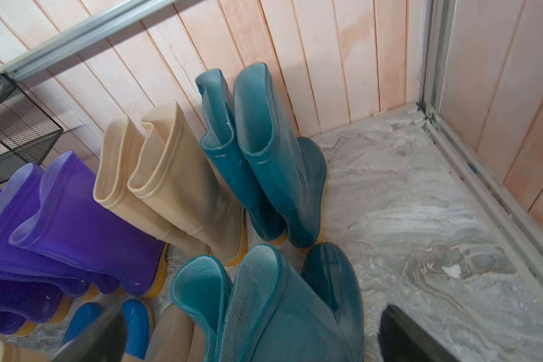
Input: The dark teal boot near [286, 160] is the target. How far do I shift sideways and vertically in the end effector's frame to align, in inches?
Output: right 1.4, down 1.7
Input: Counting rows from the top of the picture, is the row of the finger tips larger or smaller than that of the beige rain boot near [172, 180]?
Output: larger
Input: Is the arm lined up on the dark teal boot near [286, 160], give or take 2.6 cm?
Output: nope
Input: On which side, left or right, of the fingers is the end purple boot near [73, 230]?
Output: left
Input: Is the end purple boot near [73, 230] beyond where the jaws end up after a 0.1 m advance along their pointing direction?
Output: yep
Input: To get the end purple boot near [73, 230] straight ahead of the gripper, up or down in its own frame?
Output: down
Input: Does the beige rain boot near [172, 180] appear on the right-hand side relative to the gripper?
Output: nope
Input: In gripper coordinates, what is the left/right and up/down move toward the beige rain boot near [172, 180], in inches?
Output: left 4.2, down 3.0
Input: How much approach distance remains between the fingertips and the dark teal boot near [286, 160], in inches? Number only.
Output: 8.7
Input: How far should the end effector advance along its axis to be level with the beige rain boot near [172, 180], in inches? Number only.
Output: 9.3
